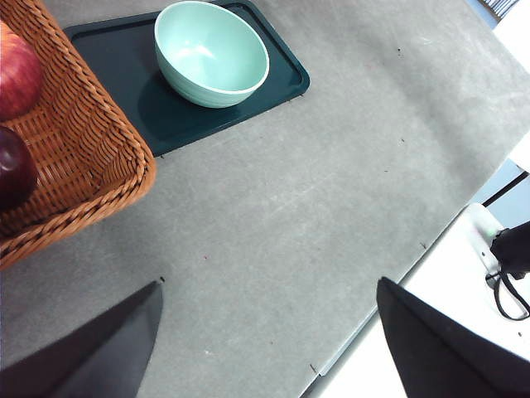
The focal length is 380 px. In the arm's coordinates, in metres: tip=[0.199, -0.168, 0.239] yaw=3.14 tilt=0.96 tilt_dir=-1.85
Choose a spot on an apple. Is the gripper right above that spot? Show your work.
Apple: at (17, 163)
Going straight down, the gripper lands at: (174, 373)
Offset right in the image ≈ -0.131 m
Offset up in the image ≈ 0.116 m
Image right, in the arm's axes = (cos(yaw), sin(yaw)) = (cos(3.14), sin(3.14)) = (-1.000, 0.002)
Image up, in the arm's axes = (-sin(yaw), cos(yaw)) = (-0.002, -1.000)
Move = offset right · image right + offset up · image up = -0.131 · (-1.000, 0.002) + 0.116 · (-0.002, -1.000) = (0.131, -0.116) m
Goal = tip + move = (0.199, -0.168) + (0.131, -0.116) = (0.330, -0.284) m
Length of the move = √(0.131² + (-0.116)²) = 0.175 m
Lined up (within 0.02 m)? 0.175 ≥ 0.02, so no
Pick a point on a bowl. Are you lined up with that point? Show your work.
Bowl: at (212, 57)
Going straight down, the gripper lands at: (174, 373)
Offset right in the image ≈ -0.004 m
Offset up in the image ≈ 0.339 m
Image right, in the arm's axes = (cos(yaw), sin(yaw)) = (cos(3.14), sin(3.14)) = (-1.000, 0.002)
Image up, in the arm's axes = (-sin(yaw), cos(yaw)) = (-0.002, -1.000)
Move = offset right · image right + offset up · image up = -0.004 · (-1.000, 0.002) + 0.339 · (-0.002, -1.000) = (0.003, -0.339) m
Goal = tip + move = (0.199, -0.168) + (0.003, -0.339) = (0.202, -0.507) m
Length of the move = √(0.003² + (-0.339)²) = 0.339 m
Lined up (within 0.02 m)? 0.339 ≥ 0.02, so no
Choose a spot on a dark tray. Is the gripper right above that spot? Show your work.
Dark tray: at (117, 47)
Going straight down, the gripper lands at: (174, 373)
Offset right in the image ≈ -0.104 m
Offset up in the image ≈ 0.313 m
Image right, in the arm's axes = (cos(yaw), sin(yaw)) = (cos(3.14), sin(3.14)) = (-1.000, 0.002)
Image up, in the arm's axes = (-sin(yaw), cos(yaw)) = (-0.002, -1.000)
Move = offset right · image right + offset up · image up = -0.104 · (-1.000, 0.002) + 0.313 · (-0.002, -1.000) = (0.103, -0.313) m
Goal = tip + move = (0.199, -0.168) + (0.103, -0.313) = (0.302, -0.481) m
Length of the move = √(0.103² + (-0.313)²) = 0.330 m
Lined up (within 0.02 m)? 0.330 ≥ 0.02, so no
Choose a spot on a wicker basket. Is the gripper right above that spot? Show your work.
Wicker basket: at (96, 167)
Going straight down, the gripper lands at: (174, 373)
Offset right in the image ≈ -0.090 m
Offset up in the image ≈ 0.154 m
Image right, in the arm's axes = (cos(yaw), sin(yaw)) = (cos(3.14), sin(3.14)) = (-1.000, 0.002)
Image up, in the arm's axes = (-sin(yaw), cos(yaw)) = (-0.002, -1.000)
Move = offset right · image right + offset up · image up = -0.090 · (-1.000, 0.002) + 0.154 · (-0.002, -1.000) = (0.090, -0.154) m
Goal = tip + move = (0.199, -0.168) + (0.090, -0.154) = (0.289, -0.322) m
Length of the move = √(0.090² + (-0.154)²) = 0.178 m
Lined up (within 0.02 m)? 0.178 ≥ 0.02, so no
